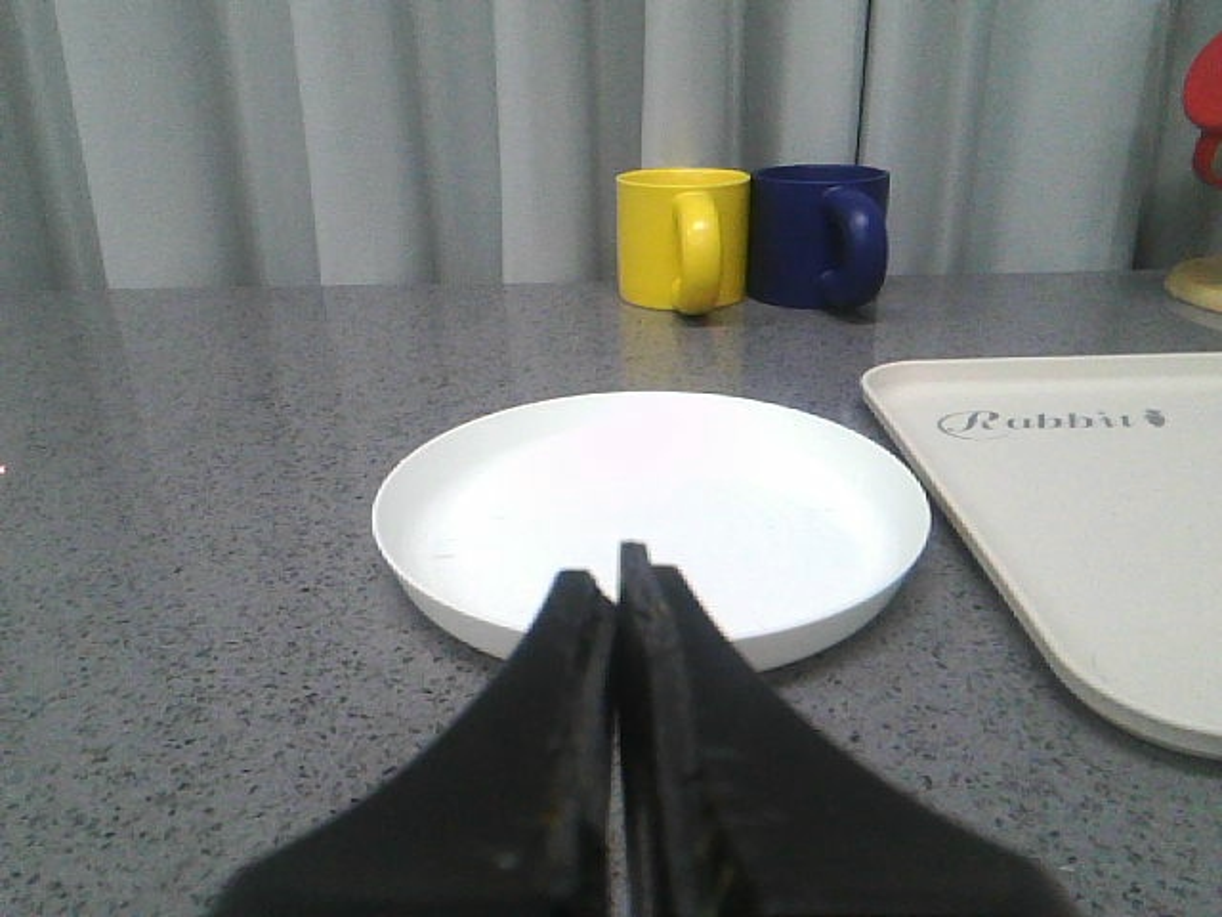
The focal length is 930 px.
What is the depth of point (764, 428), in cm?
38.9
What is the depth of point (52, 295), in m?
0.70
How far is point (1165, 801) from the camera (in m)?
0.21
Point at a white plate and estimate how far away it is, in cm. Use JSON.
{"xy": [650, 512], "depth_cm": 34.9}
